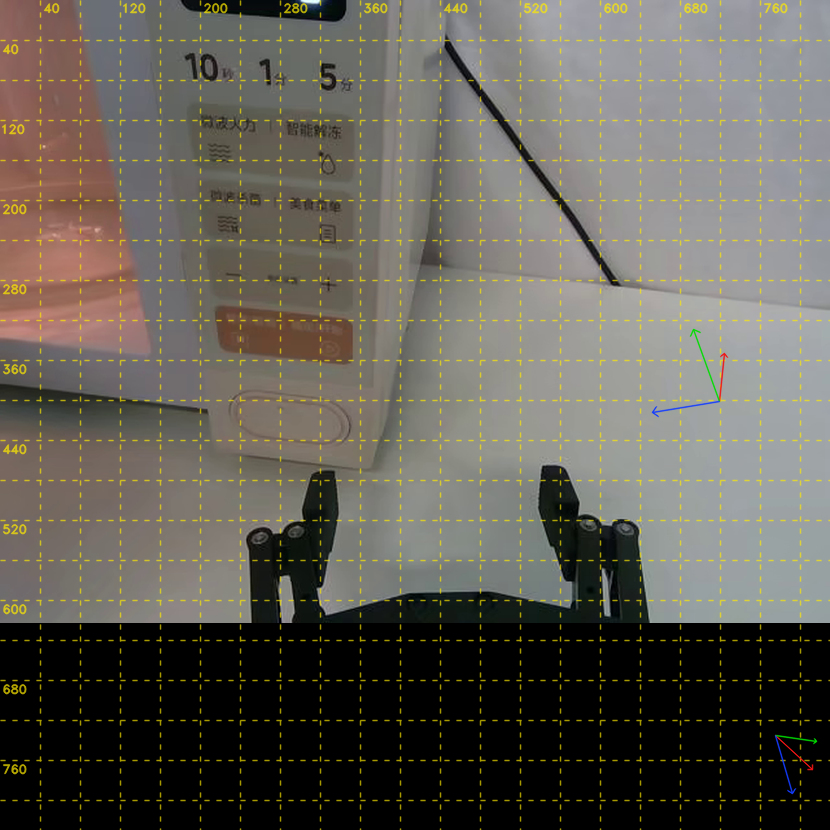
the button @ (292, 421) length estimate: 5.6 centimetres
